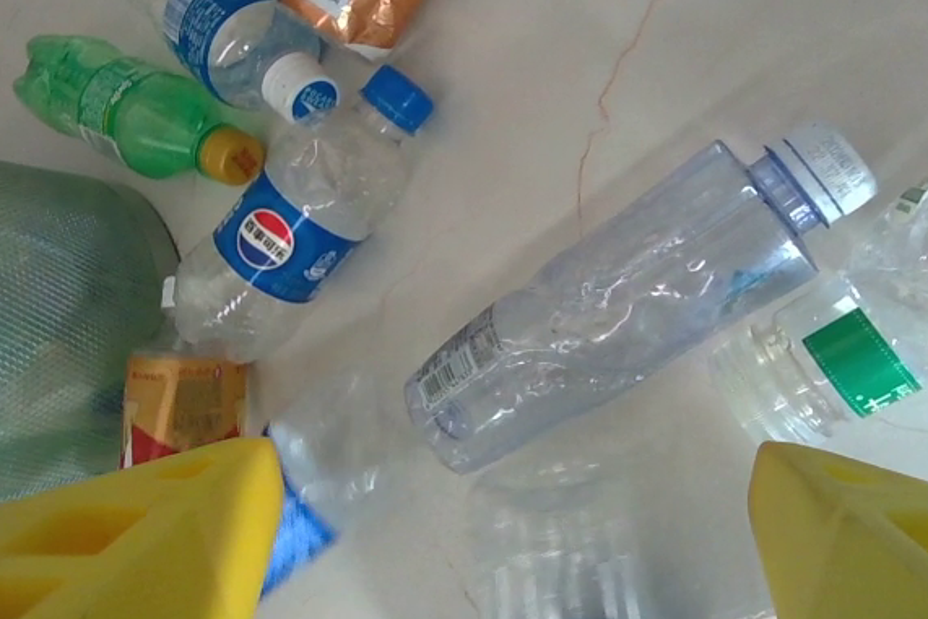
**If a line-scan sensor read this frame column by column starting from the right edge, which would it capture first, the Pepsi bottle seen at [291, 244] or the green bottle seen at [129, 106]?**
the Pepsi bottle

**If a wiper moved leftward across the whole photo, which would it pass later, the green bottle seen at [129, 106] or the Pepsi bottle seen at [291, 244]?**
the green bottle

